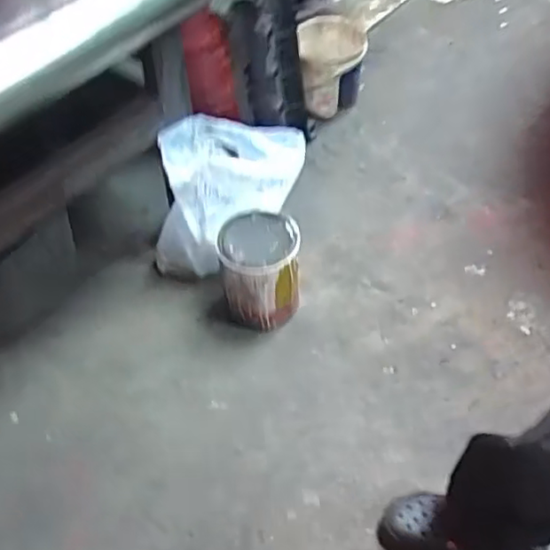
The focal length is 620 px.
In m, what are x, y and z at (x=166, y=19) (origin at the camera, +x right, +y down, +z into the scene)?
(-0.190, -0.444, 1.128)

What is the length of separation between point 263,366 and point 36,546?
1.779 ft

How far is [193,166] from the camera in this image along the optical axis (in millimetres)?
1305

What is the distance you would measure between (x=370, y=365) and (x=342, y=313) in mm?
143

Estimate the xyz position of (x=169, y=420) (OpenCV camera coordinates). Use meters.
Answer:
(-0.210, 0.293, 1.222)

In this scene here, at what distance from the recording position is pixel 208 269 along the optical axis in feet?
4.803

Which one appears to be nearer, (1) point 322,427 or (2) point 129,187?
(1) point 322,427

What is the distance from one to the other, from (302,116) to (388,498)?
3.367ft

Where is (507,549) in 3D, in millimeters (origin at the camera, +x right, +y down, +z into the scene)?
(347, 409, 885)

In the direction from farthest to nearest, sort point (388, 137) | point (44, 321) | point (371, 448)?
point (388, 137), point (44, 321), point (371, 448)

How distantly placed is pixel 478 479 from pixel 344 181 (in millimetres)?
953

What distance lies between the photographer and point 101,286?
1404 millimetres

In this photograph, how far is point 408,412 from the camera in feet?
4.057

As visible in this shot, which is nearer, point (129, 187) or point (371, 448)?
point (371, 448)

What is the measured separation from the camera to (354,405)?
125.0 cm

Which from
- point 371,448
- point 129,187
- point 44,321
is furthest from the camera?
point 129,187

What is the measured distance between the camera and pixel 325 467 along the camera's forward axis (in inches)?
45.94

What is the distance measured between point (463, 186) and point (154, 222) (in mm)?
813

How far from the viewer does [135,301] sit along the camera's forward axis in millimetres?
1400

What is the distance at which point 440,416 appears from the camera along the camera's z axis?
1.227 m

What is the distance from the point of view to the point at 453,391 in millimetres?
1254

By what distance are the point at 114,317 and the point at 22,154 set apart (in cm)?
41.0

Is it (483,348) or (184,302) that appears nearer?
(483,348)
